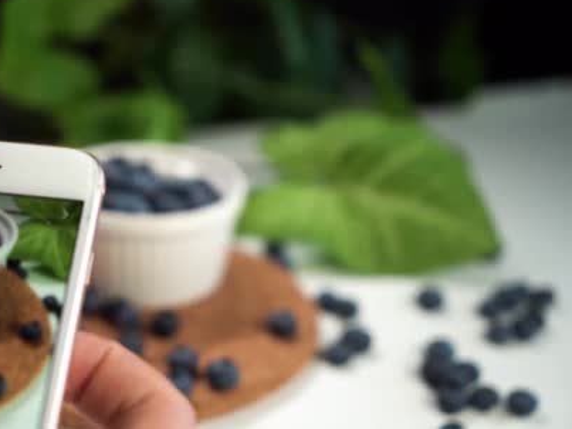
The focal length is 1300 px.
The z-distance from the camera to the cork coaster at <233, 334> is 71.8 cm.
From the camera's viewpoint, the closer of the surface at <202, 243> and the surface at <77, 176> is the surface at <77, 176>.
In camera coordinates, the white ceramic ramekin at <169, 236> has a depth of 71.4 cm.
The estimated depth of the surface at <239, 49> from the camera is 102.7 cm.
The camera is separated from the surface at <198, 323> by 73.0 cm.
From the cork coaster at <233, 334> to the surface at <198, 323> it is 2.3 cm.
